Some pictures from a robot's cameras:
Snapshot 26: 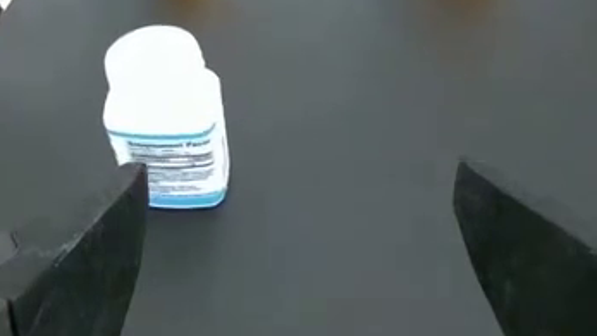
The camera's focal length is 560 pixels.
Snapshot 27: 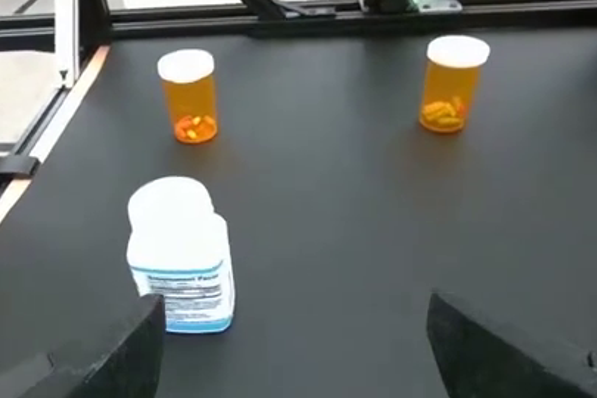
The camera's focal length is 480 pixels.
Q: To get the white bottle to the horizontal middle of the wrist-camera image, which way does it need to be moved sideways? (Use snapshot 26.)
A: Right
